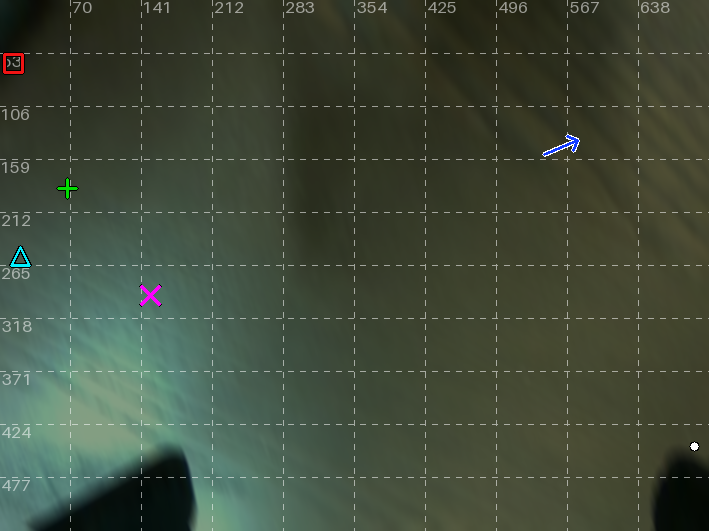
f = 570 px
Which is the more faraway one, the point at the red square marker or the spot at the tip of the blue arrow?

I'd go with the spot at the tip of the blue arrow.

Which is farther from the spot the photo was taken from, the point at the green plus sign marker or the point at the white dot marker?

The point at the white dot marker sits farther back.

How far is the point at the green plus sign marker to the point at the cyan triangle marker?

Approximately 3.0 cm.

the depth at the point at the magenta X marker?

Roughly 22.9 cm.

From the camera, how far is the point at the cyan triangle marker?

22.2 cm from the camera.

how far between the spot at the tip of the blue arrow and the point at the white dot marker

Roughly 17.3 cm in a straight line.

